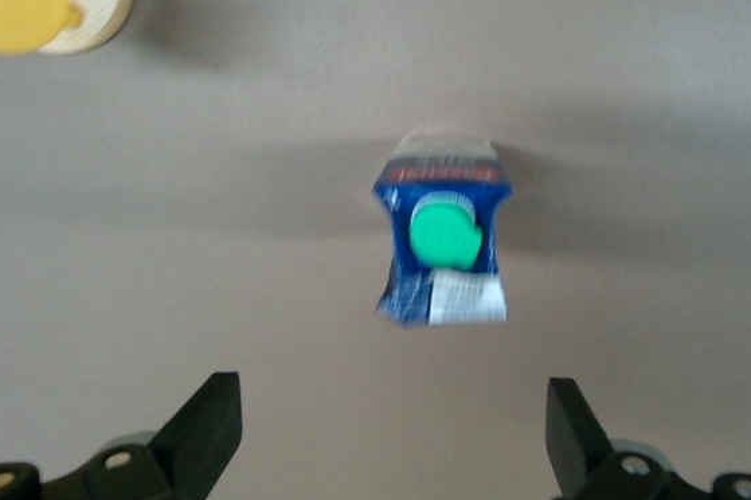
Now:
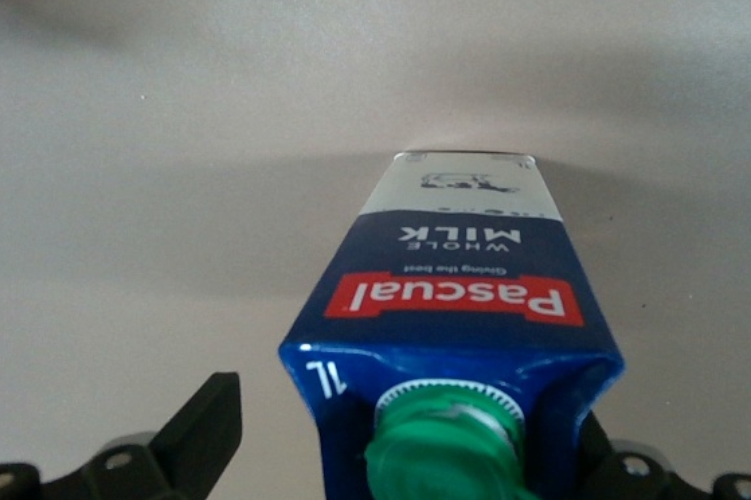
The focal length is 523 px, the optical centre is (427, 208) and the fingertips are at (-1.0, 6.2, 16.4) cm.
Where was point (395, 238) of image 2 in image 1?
[414, 161]
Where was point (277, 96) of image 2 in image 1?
[326, 102]
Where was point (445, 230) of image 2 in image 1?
[438, 159]
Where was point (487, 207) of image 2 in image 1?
[459, 154]
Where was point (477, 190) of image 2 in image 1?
[453, 151]
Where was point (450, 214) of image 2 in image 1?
[440, 155]
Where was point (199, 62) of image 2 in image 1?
[276, 80]
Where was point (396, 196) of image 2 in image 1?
[408, 152]
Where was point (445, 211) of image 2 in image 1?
[437, 154]
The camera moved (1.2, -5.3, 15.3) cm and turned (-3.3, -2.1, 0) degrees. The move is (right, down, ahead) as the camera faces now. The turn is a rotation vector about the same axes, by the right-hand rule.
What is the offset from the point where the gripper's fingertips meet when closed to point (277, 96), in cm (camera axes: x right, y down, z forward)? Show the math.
Same point in image 1: (326, 102)
Lens distortion: small
Corrected for the turn = (326, 102) rotated by (3.3, 2.1, 0) degrees = (345, 71)
Disparity in x = 345 - 277 = 68 px
Pixels from centre = 345 - 427 = -82 px
Depth = (focal length · move right - pixels from centre · move ahead) / disparity = (523 · 1.2 - (-82) · 15.3) / 68 = (627.6 - (-1254.6)) / 68 = 1882.2 / 68 = 27.7 cm
Right of the camera = (x - centre x) · depth / focal length = (277 - 427) · 27.7 / 523 = -7.9 cm
Down from the camera = (y - centre y) · depth / focal length = (96 - 208) · 27.7 / 523 = -5.9 cm
Offset = (right, down, depth) - fingertips = (-7.9, -5.9, 27.7) - (-1.0, 6.2, 16.4) = (-6.9, -12.1, 11.3) cm
Is that point where the fingertips would close? no
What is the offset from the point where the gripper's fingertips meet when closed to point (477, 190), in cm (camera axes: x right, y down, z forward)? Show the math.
Same point in image 1: (453, 151)
Lens distortion: small
Corrected for the turn = (453, 151) rotated by (3.3, 2.1, 0) degrees = (473, 120)
Disparity in y = 120 - 190 = -70 px
Pixels from centre = 120 - 208 = -88 px
Depth = (focal length · move down - pixels from centre · move ahead) / disparity = (523 · (-5.3) - (-88) · 15.3) / (-70) = (-2771.9 - (-1346.4)) / (-70) = -1425.5 / (-70) = 20.4 cm
Right of the camera = (x - centre x) · depth / focal length = (477 - 427) · 20.4 / 523 = 2.0 cm
Down from the camera = (y - centre y) · depth / focal length = (190 - 208) · 20.4 / 523 = -0.7 cm
Offset = (right, down, depth) - fingertips = (2.0, -0.7, 20.4) - (-1.0, 6.2, 16.4) = (3.0, -6.9, 4.0) cm
Is that point where the fingertips would close? no
